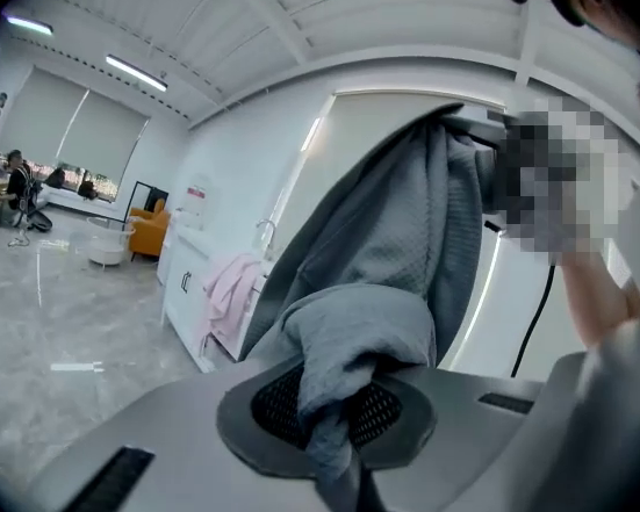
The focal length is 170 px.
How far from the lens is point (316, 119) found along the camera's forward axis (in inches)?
55.26

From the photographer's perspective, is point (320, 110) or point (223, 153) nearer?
point (320, 110)

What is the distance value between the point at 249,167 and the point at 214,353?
1656mm

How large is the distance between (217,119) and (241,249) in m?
3.02

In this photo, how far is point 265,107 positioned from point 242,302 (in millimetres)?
2453

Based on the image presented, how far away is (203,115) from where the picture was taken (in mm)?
2708

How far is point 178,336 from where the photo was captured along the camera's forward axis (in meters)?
1.04

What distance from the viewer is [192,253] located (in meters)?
0.88

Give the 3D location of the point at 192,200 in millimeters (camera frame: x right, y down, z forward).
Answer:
(-1445, -643, 1696)

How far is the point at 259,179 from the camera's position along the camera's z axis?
1.49 metres

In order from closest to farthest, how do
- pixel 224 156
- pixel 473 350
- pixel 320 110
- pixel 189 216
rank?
1. pixel 473 350
2. pixel 320 110
3. pixel 189 216
4. pixel 224 156

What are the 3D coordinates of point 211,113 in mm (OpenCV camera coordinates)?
(-2065, -2769, 2529)

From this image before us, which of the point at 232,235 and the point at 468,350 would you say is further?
the point at 232,235

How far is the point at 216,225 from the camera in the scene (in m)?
1.68

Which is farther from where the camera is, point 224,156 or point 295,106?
point 224,156

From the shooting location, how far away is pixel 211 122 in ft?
8.70

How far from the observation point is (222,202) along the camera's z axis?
1711 millimetres

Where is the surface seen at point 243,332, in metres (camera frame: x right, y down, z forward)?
(-0.289, 0.288, 0.596)

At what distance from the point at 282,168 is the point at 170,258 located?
150.8cm

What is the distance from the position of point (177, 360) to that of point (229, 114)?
347.3 cm

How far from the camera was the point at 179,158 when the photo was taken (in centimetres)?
321.2

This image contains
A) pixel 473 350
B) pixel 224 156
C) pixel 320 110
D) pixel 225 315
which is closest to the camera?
pixel 225 315

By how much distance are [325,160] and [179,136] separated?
4252 millimetres
